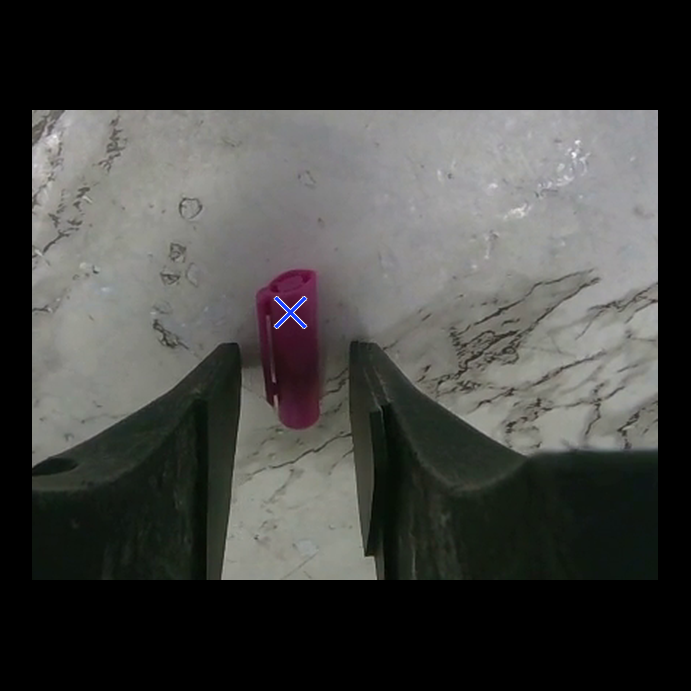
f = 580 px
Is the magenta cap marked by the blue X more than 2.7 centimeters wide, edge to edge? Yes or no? no
